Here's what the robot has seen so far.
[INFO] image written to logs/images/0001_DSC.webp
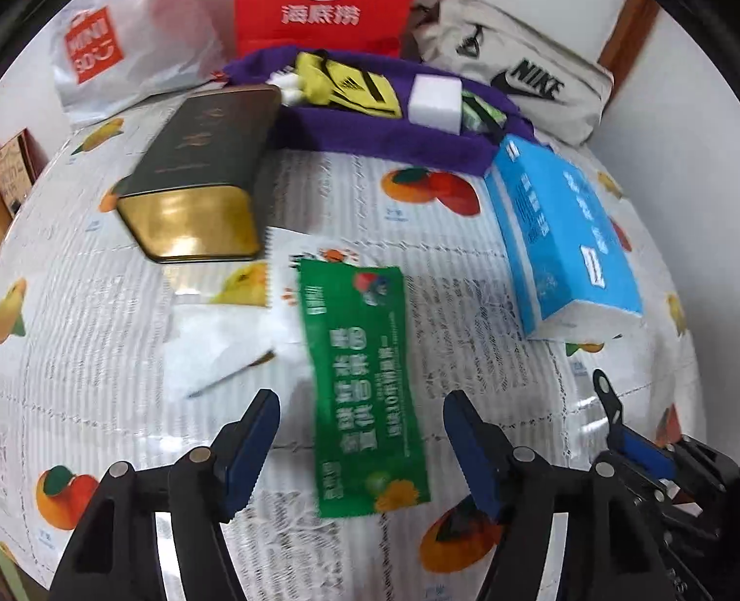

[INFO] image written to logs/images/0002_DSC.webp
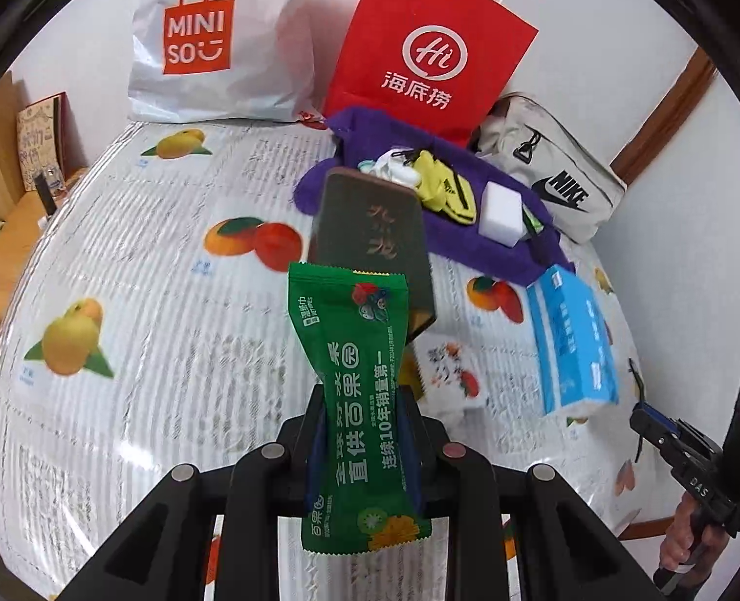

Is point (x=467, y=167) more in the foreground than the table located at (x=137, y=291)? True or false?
False.
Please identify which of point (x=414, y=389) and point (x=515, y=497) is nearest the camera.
Point (x=515, y=497).
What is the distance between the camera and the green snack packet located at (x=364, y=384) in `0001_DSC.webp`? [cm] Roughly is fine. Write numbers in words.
Fourteen centimetres.
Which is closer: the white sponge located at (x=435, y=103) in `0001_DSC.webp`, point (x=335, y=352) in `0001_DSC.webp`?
Point (x=335, y=352) in `0001_DSC.webp`.
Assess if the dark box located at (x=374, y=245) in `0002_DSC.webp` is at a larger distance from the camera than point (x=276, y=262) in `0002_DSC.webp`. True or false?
False.
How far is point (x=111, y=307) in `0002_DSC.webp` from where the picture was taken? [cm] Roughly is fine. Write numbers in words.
Sixteen centimetres.
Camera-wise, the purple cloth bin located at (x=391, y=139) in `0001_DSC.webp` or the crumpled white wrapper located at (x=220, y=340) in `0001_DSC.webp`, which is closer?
The crumpled white wrapper.
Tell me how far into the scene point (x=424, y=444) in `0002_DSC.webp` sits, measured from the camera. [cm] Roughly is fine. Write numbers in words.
Eight centimetres.
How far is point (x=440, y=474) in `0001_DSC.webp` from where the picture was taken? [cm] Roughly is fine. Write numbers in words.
Thirteen centimetres.
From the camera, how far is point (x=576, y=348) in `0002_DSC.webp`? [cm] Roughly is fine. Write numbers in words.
Twenty-four centimetres.
